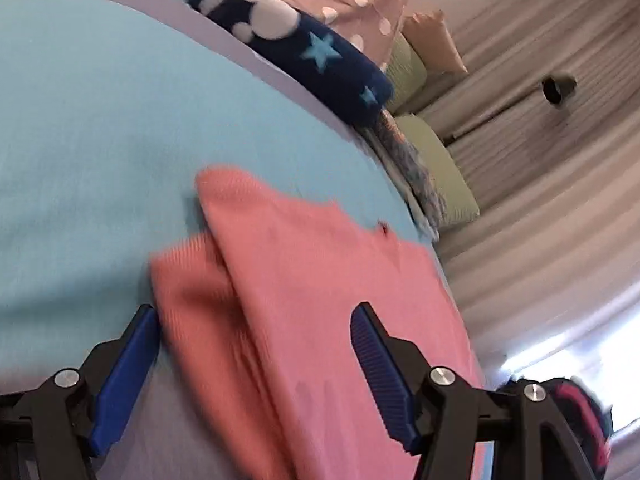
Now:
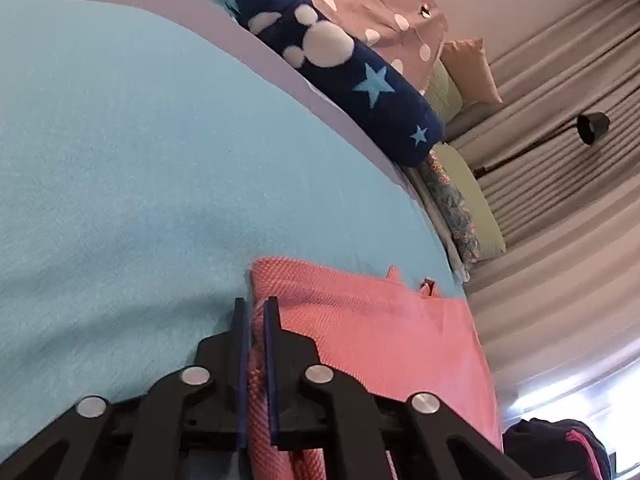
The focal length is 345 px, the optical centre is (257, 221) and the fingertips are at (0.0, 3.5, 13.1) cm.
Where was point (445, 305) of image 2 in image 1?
[402, 246]
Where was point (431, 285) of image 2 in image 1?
[385, 227]
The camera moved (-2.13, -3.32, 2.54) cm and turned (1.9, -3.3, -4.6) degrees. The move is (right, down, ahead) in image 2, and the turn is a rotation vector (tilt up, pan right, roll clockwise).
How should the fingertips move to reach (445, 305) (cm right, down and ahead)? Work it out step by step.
Match in image 1: (402, 246)
Lens distortion: too large to triangulate
Depth ~ 28.9 cm
Right of the camera ~ 18.1 cm
Down from the camera ~ 8.1 cm
From the fingertips = (right, down, depth) - fingertips = (18.1, 8.1, 28.9) - (0.0, 3.5, 13.1) = (18.1, 4.6, 15.8) cm
Between the fingers? no
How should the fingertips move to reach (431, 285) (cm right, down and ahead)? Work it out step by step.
Match in image 1: (385, 227)
Lens distortion: too large to triangulate
Depth ~ 29.8 cm
Right of the camera ~ 16.8 cm
Down from the camera ~ 6.2 cm
From the fingertips = (right, down, depth) - fingertips = (16.8, 6.2, 29.8) - (0.0, 3.5, 13.1) = (16.8, 2.7, 16.7) cm
Between the fingers? no
